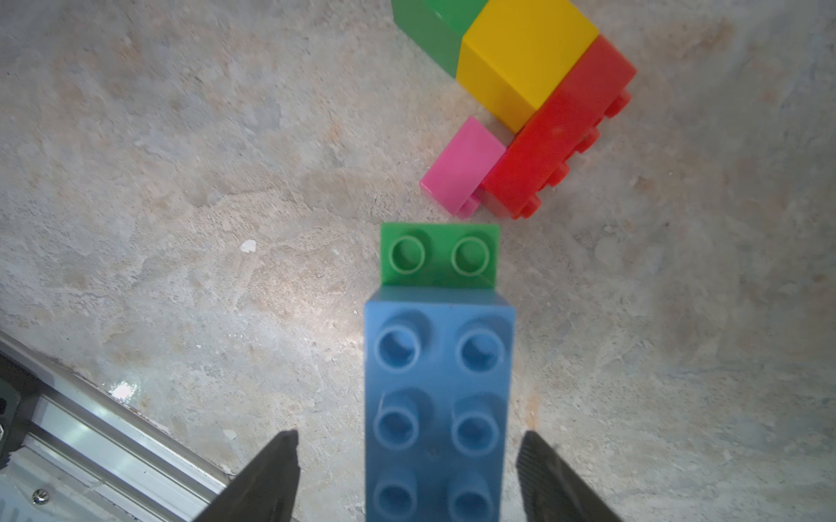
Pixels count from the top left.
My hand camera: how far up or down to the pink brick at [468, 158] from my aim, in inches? 2.9 in up
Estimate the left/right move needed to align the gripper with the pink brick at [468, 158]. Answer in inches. 0.9 in to the right
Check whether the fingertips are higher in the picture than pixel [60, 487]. yes
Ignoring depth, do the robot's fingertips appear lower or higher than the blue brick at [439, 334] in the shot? lower
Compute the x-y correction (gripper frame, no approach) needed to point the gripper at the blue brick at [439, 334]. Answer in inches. 0.2 in to the right; 2.0 in up
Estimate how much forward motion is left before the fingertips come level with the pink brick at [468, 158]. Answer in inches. 2.5 in
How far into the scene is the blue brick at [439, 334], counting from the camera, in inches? 2.4 in
